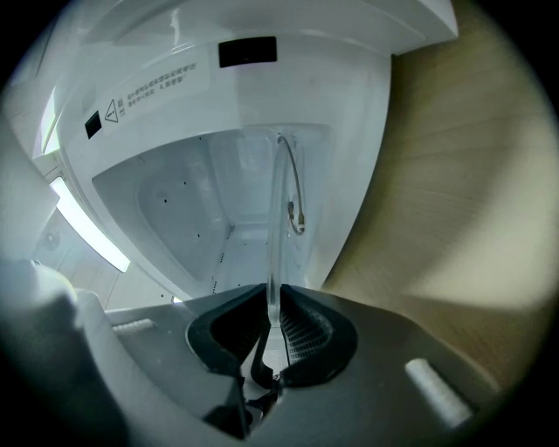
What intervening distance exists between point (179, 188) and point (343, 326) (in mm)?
241

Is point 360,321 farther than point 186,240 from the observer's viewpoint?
No

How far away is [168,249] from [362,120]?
0.753ft

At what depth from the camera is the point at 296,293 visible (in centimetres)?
8.9

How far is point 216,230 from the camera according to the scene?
318 millimetres

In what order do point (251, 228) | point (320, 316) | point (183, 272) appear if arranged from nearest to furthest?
point (320, 316)
point (183, 272)
point (251, 228)

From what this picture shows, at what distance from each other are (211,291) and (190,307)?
0.732 feet

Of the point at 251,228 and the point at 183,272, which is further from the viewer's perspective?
the point at 251,228

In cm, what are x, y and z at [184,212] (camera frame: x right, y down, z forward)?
(-14.9, -1.5, 18.1)

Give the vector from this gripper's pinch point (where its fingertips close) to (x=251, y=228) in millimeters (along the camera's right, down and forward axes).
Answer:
(-76, -34, 286)

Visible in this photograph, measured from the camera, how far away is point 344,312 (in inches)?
2.40

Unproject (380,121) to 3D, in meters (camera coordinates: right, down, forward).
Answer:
(0.046, -0.046, 0.043)

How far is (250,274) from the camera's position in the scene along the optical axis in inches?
11.63

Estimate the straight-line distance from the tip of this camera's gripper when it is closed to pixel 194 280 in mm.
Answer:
172

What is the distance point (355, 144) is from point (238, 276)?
1.035 ft

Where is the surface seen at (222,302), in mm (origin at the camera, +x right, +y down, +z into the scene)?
(-36, 50, 71)

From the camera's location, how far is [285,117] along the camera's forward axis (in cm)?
4.5

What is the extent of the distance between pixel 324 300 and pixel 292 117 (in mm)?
103

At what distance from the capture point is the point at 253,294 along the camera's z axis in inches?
3.38

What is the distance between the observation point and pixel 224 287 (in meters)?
0.26

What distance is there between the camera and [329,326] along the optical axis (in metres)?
0.05

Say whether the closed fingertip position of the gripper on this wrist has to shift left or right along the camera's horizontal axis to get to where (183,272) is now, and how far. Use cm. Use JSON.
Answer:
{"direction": "left", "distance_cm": 14.0}

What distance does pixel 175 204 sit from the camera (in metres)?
0.16

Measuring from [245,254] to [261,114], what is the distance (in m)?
0.33

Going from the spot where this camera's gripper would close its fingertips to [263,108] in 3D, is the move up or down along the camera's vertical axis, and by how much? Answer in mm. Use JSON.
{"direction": "up", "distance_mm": 97}

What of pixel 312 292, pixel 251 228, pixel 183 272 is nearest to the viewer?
pixel 312 292
